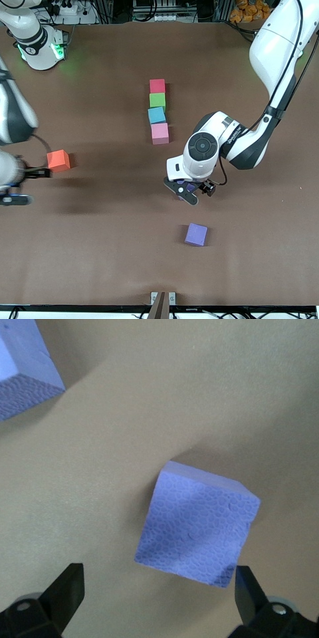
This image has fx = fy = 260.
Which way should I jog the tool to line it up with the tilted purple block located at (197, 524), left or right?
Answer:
Hmm, right.
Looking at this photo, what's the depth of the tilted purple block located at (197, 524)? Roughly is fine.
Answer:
The depth is 15 centimeters.
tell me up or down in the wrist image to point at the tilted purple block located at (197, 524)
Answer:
Camera frame says up.
